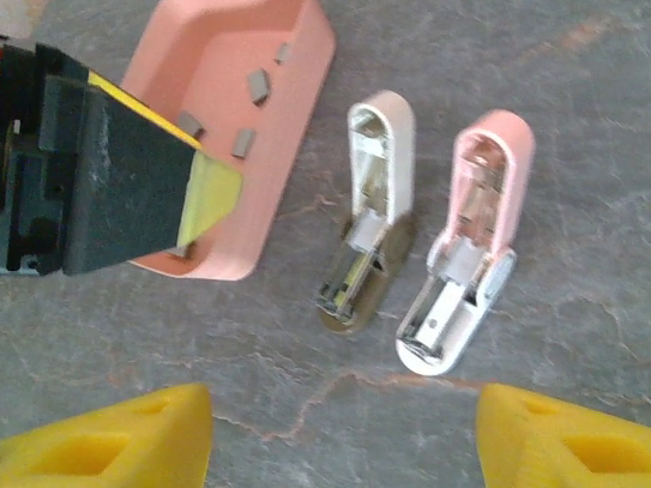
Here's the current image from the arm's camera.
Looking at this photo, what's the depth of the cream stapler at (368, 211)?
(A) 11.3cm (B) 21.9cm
(B) 21.9cm
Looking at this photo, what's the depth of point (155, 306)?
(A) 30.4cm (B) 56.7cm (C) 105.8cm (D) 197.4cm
(A) 30.4cm
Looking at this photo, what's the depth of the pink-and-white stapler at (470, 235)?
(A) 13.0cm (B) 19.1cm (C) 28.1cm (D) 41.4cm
(B) 19.1cm
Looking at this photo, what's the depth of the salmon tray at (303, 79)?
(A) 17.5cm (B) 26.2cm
(B) 26.2cm
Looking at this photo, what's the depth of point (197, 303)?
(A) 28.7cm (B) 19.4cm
(A) 28.7cm
